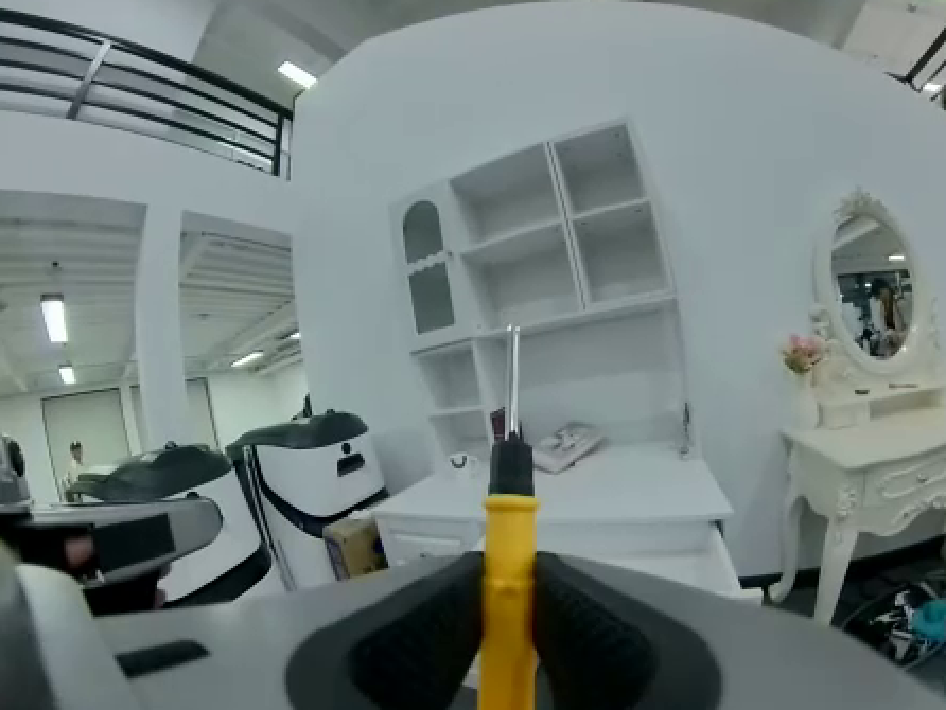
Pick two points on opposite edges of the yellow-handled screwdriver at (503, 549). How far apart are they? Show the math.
Physical size ≈ 1.8 cm
Edges: (483, 549), (534, 550)
Size in the image = sqrt((534 - 483)^2 + (550 - 549)^2) = 51 px
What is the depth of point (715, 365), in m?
1.074
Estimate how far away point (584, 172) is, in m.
1.142
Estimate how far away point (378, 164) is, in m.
1.524
